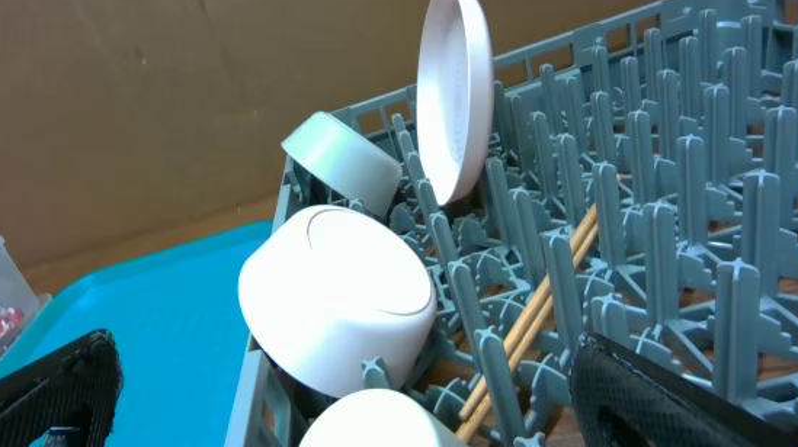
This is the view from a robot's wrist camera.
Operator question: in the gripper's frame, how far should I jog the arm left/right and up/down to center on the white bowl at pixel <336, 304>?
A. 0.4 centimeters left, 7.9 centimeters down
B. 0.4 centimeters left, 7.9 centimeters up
A.
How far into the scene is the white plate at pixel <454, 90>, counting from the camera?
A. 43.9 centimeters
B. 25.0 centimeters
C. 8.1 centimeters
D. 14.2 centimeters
A.
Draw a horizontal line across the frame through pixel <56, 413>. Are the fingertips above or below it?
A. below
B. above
B.
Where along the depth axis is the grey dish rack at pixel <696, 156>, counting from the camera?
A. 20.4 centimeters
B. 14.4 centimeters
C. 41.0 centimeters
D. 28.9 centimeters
D.
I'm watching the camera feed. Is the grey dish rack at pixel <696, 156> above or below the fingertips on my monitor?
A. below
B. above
B.
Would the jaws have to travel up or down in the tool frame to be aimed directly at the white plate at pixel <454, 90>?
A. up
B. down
B.
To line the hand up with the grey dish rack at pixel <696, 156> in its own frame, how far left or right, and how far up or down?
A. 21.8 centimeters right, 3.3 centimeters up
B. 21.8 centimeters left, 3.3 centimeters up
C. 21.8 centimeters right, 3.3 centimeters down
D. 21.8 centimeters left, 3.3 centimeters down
C.
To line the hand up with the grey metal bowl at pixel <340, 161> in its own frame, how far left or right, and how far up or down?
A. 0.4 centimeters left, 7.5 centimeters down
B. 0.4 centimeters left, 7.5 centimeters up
A.
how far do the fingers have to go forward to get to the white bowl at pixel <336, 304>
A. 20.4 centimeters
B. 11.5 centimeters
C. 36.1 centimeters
B.
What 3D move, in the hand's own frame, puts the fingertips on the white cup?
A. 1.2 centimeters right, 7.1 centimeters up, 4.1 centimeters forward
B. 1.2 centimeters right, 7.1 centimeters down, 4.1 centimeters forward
B.
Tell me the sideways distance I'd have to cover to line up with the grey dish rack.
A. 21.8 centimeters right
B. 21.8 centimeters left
A.
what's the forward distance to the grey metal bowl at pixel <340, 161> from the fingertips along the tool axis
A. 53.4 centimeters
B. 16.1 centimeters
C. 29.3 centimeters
C.
